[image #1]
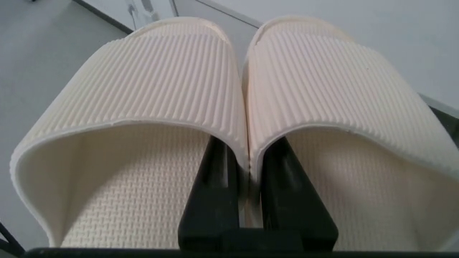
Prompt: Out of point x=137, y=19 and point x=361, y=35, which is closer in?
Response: point x=361, y=35

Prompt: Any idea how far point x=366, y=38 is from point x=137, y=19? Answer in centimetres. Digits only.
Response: 38.6

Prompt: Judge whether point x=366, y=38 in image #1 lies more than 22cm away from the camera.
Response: yes

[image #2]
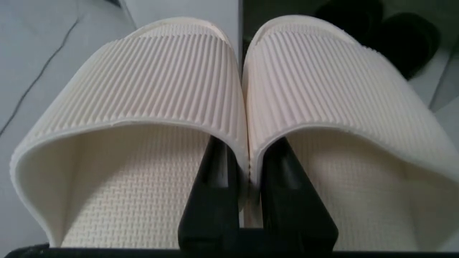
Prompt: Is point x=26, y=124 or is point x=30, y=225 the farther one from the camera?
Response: point x=26, y=124

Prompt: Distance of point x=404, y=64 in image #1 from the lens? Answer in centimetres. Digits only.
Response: 30.1

